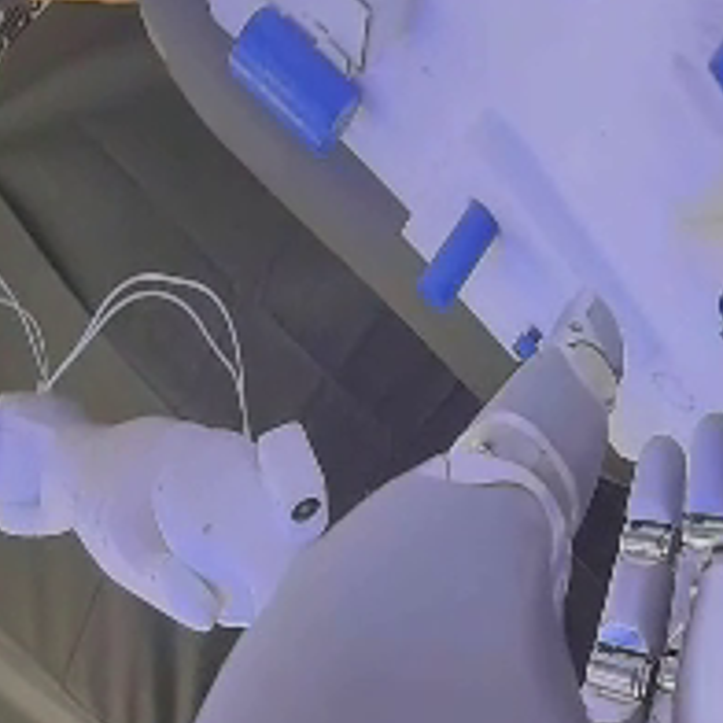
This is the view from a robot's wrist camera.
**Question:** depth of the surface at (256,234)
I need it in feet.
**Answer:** 4.5

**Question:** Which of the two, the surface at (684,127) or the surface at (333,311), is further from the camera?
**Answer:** surface at (333,311)

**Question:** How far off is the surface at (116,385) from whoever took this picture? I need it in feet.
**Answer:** 4.2

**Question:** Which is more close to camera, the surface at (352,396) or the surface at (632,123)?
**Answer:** surface at (632,123)

